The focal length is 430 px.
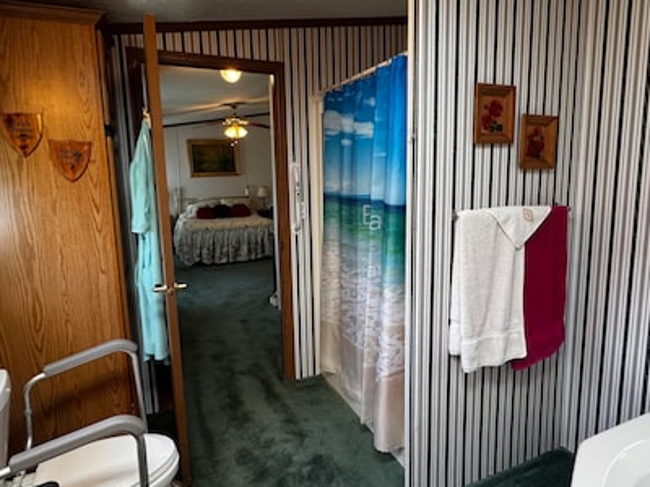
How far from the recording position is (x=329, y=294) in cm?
283

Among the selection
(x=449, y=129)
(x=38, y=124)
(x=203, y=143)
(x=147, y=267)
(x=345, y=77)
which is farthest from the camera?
(x=203, y=143)

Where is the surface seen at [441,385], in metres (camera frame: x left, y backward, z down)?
(-0.47, -1.73, 0.57)

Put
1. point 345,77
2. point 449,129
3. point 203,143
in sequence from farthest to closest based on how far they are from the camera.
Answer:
point 203,143, point 345,77, point 449,129

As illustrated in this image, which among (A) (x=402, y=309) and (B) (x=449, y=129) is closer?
(B) (x=449, y=129)

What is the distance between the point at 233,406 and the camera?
2.68 m

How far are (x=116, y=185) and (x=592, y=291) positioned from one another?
2228 mm

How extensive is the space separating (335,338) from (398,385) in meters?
0.80

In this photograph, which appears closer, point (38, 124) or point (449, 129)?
point (449, 129)

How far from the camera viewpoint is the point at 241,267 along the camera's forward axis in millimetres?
6167

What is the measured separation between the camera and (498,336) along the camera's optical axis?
1671 mm

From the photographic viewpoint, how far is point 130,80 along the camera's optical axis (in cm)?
244

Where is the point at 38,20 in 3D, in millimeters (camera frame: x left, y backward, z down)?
(1144, -1788, -900)

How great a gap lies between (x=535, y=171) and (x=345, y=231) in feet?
3.74

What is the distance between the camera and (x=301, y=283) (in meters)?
2.87

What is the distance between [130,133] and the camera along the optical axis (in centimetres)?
252

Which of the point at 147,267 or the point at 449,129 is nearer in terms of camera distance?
the point at 449,129

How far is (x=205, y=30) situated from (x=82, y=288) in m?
1.54

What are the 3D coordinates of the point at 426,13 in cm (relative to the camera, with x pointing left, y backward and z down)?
(-35, -145, -79)

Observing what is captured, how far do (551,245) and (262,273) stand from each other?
173 inches

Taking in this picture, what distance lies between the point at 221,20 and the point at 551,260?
83.3 inches

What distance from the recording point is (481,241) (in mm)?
1582

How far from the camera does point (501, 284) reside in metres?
1.64
